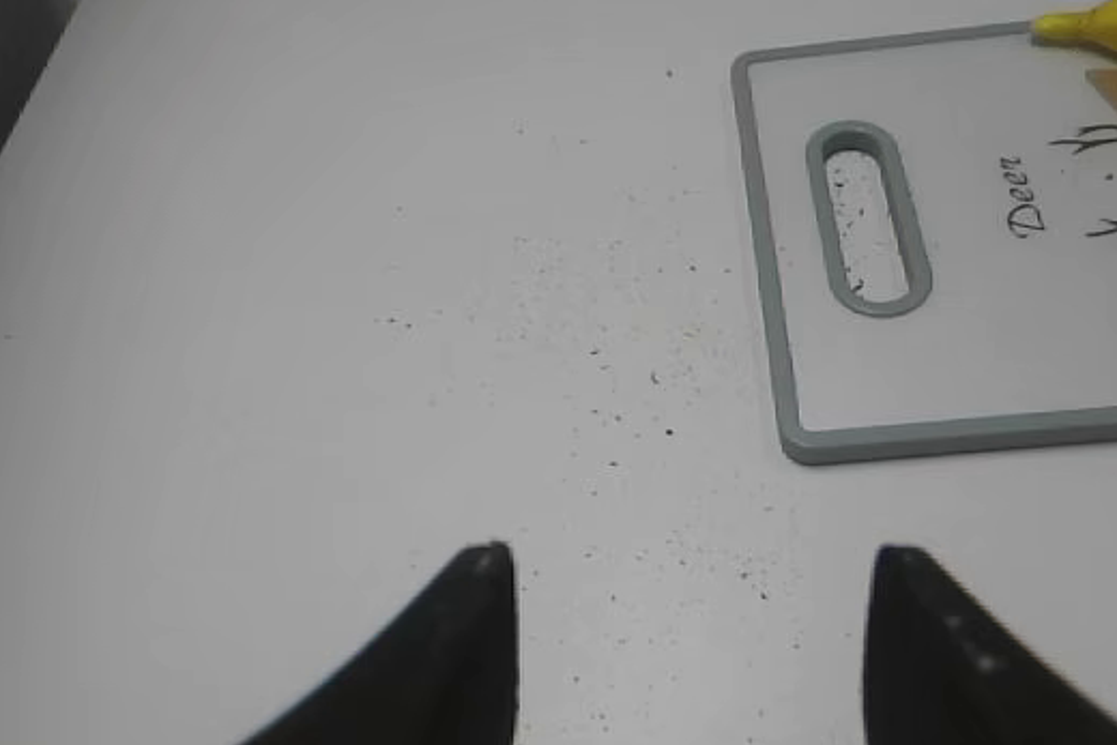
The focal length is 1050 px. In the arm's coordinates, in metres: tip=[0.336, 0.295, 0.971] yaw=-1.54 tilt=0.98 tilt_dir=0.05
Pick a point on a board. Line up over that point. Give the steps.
Board: at (989, 355)
Going straight down, the gripper lands: below the picture
Gap right in the picture ~ 0.108 m
Gap up in the picture ~ 0.181 m
Picture right, in the arm's axes = (cos(yaw), sin(yaw)) = (cos(-1.54), sin(-1.54)) = (0.031, -1.000)
Picture up, in the arm's axes = (-sin(yaw), cos(yaw)) = (1.000, 0.031)
Move = gap right * picture right + gap up * picture up = 0.108 * (0.031, -1.000) + 0.181 * (1.000, 0.031) = (0.184, -0.102) m
Goal = tip + move = (0.336, 0.295) + (0.184, -0.102) = (0.520, 0.193) m
Length of the move = sqrt(0.184**2 + (-0.102)**2) = 0.210 m
Lined up before moving (within 0.02 m)? 0.210 >= 0.02, so no
